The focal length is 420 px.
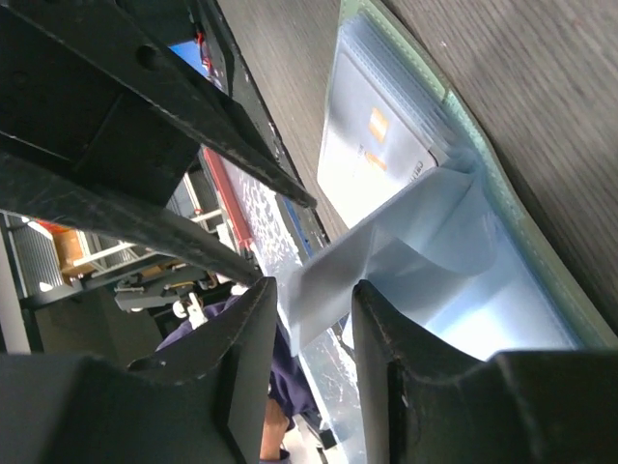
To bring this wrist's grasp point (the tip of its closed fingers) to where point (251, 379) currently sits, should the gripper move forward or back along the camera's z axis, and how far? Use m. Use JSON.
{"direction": "back", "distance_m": 0.050}

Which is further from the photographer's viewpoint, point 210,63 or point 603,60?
point 210,63

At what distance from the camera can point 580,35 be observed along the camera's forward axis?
8.1 cm

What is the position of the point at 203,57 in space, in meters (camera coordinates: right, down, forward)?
(-0.117, -0.193, 0.465)

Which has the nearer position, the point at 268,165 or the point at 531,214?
the point at 531,214

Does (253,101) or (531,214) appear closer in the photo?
(531,214)

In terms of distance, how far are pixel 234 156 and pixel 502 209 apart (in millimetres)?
95

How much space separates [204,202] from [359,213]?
4.063 meters

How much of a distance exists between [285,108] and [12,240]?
4.061m

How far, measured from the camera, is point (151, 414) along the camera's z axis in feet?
0.160

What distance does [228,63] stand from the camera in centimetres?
39.3

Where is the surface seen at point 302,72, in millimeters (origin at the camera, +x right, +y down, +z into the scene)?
(-3, -90, 236)

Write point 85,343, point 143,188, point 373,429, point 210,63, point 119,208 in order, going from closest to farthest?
point 373,429 → point 119,208 → point 143,188 → point 210,63 → point 85,343

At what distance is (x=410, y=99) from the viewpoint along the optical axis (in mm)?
126

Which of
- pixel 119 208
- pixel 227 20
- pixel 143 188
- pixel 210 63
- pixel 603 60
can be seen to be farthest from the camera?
pixel 210 63

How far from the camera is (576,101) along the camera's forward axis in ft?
0.285

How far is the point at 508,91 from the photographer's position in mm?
103

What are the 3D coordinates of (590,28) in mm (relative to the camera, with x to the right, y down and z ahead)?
(54, -39, 79)

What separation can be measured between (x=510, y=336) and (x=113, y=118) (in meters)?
0.168

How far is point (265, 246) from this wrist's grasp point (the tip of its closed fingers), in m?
0.506

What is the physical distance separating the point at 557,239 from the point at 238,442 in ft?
0.298

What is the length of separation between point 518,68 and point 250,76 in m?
0.299

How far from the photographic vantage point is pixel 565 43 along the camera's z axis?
8.5 centimetres

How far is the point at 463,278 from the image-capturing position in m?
0.132

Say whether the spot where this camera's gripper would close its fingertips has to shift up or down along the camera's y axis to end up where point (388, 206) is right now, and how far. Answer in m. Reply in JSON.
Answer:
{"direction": "up", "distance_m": 0.027}

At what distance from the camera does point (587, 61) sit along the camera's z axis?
0.082m

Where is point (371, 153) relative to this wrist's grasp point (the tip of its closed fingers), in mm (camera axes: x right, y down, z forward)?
(22, -48, 3)
